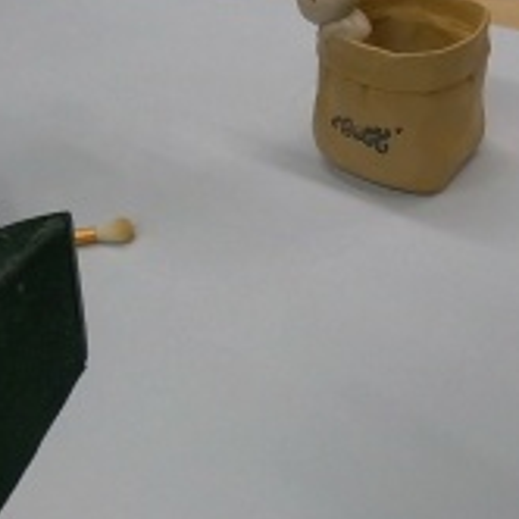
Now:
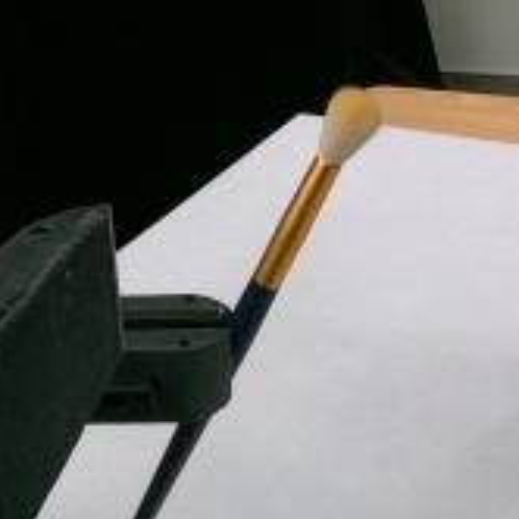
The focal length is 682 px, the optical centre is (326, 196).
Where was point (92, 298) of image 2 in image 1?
on the gripper
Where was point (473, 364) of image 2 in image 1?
[200, 131]
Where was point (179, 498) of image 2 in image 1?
out of view
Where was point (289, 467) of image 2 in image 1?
[13, 198]
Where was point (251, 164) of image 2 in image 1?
out of view
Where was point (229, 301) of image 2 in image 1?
out of view
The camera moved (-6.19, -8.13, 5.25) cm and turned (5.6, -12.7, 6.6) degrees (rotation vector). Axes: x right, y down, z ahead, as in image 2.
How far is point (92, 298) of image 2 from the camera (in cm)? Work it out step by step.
Same point in image 1: it moves with the camera, so can't triangulate
Estimated depth ≈ 9.3 cm
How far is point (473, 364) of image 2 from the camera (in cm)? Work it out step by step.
Same point in image 1: (200, 131)
Lens distortion: small
Corrected for the turn = (200, 131) rotated by (-5.6, 12.7, -6.6) degrees = (350, 204)
Disparity in y = 204 − 364 = -160 px
Pixels from centre = 204 − 196 = 8 px
Depth = (focal length × move down − pixels from centre × move ahead) ÷ disparity = (682 × (-8.13) − 8 × 5.25) ÷ (-160) = (-5544.66 − 42) ÷ (-160) = -5586.66 ÷ (-160) = 34.9 cm
